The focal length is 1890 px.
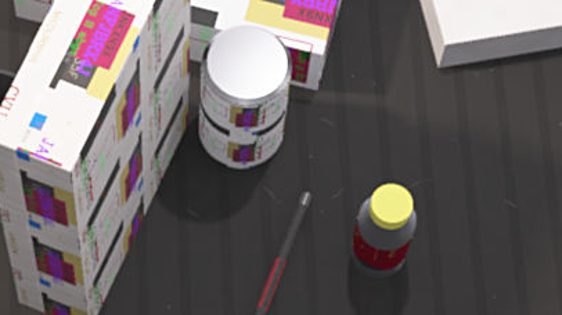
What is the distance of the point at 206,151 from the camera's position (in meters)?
1.479

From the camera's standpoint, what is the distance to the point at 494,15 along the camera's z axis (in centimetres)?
150.2

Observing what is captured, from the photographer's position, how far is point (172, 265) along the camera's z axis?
4.740 feet

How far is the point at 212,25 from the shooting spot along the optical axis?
1459 mm

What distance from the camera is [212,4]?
4.812ft

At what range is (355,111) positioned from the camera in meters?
1.507

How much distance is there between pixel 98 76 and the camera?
1.173 m
